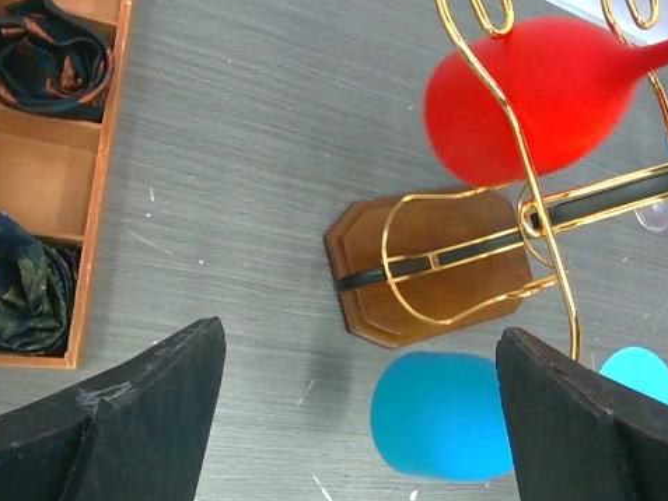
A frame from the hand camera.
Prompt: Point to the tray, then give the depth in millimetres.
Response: (98, 199), 395 millimeters

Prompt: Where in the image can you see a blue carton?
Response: The camera can't see the blue carton from here.

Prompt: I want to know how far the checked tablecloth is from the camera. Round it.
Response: I don't see the checked tablecloth anywhere in the frame.

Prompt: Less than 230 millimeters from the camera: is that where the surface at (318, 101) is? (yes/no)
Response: no

